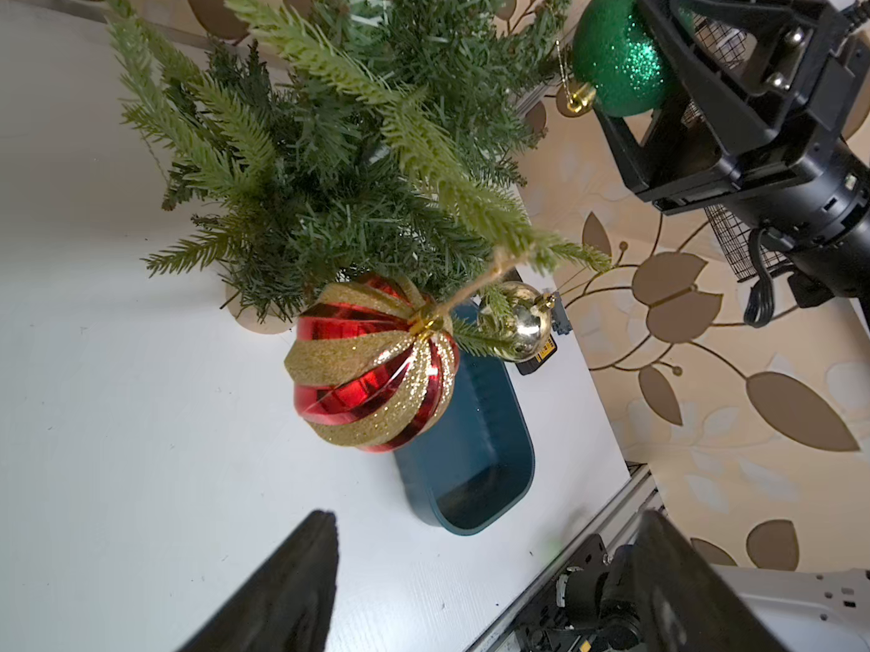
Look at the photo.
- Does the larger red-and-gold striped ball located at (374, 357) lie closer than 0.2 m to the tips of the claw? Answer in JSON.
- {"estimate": true}
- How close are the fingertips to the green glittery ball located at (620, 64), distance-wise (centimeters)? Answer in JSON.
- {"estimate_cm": 20.1}
